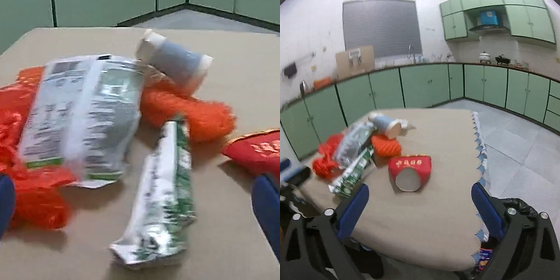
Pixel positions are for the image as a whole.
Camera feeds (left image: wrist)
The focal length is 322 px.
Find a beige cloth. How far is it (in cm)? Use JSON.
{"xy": [237, 272], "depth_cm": 19.8}
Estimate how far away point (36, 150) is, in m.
0.274
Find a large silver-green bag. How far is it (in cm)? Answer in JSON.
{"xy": [80, 121], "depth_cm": 27.5}
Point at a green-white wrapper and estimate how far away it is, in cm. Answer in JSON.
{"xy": [164, 199], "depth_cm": 21.1}
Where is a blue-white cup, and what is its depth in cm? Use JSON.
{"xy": [177, 61], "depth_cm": 32.3}
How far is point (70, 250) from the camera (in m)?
0.219
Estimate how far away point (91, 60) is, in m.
0.347
